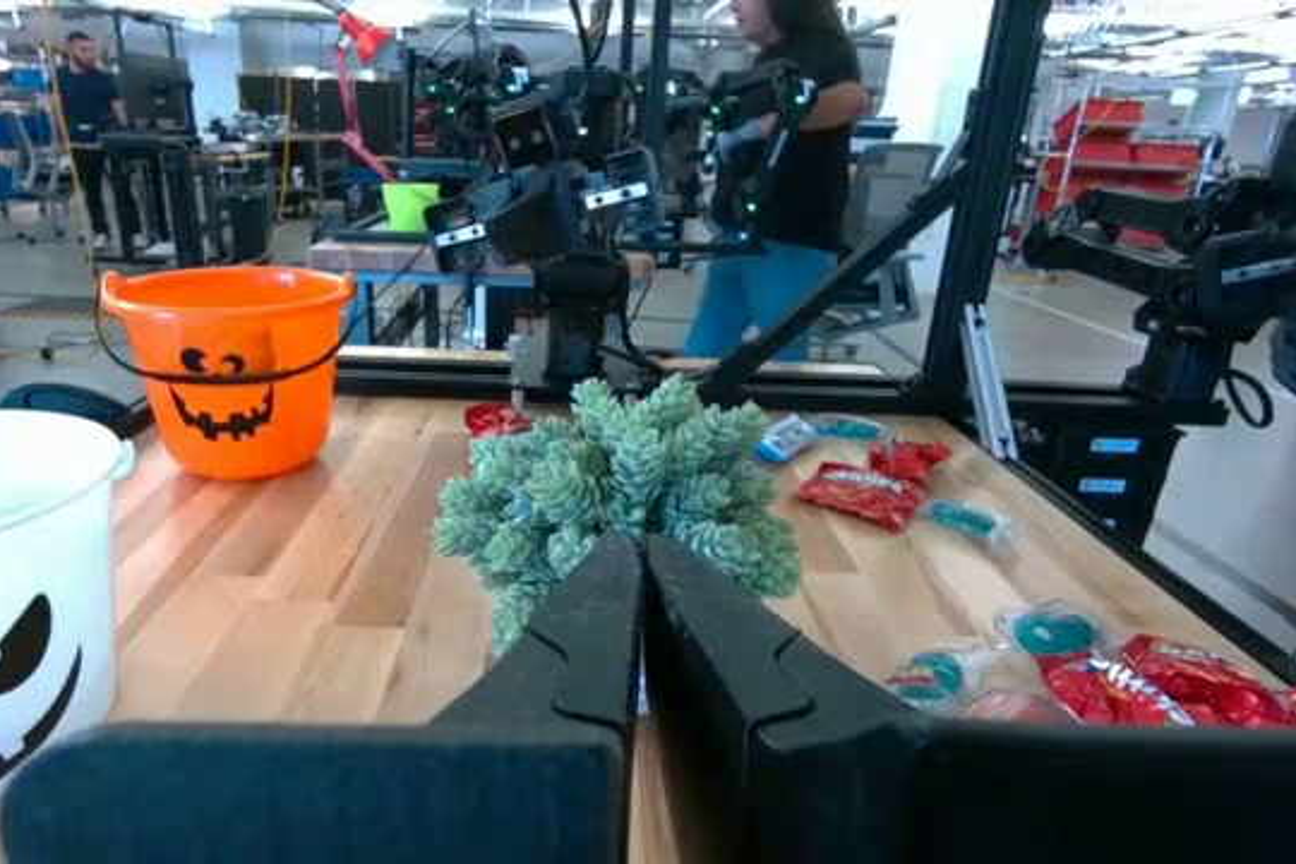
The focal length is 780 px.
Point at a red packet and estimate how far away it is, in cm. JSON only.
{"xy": [853, 490], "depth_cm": 57.9}
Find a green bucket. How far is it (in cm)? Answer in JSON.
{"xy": [406, 195], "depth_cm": 200.3}
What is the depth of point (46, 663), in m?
0.296
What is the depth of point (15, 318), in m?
4.169
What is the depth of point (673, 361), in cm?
86.3
